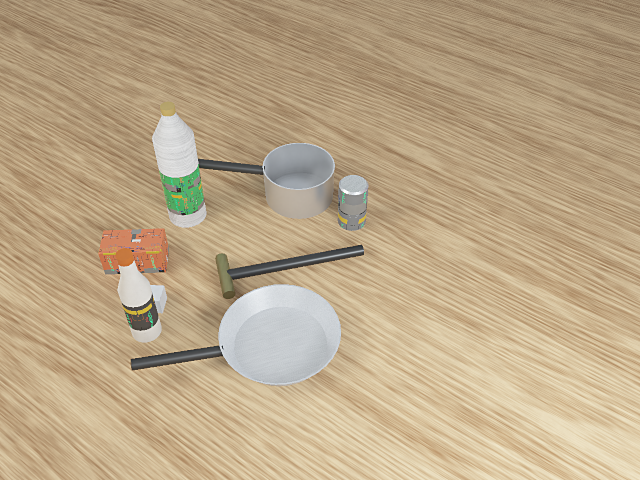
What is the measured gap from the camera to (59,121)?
1.872 metres

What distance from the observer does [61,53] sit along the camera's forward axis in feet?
6.922

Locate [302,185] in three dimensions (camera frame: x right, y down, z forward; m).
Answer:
(-0.043, -0.135, 1.691)

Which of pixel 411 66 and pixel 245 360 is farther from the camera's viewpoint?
pixel 411 66

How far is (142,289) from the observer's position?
1.274m

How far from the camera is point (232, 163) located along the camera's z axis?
1588 millimetres

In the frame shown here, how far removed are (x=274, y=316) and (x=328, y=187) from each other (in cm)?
35.2

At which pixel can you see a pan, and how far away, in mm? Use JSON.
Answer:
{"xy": [269, 337], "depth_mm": 1377}

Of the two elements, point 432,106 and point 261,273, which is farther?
point 432,106

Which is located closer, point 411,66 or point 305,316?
point 305,316

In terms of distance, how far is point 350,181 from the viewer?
5.005 ft

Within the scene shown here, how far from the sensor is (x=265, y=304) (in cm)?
142.3

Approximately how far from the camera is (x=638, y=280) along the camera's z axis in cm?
149.0

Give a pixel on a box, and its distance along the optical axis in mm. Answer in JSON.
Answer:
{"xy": [142, 246], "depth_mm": 1458}

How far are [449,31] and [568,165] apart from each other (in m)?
0.702

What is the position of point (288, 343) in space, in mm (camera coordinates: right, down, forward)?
(-63, 207, 1367)

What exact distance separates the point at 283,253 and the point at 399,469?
1.820 feet

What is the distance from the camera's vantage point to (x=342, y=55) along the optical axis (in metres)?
2.110

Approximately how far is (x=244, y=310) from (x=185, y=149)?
0.362 m
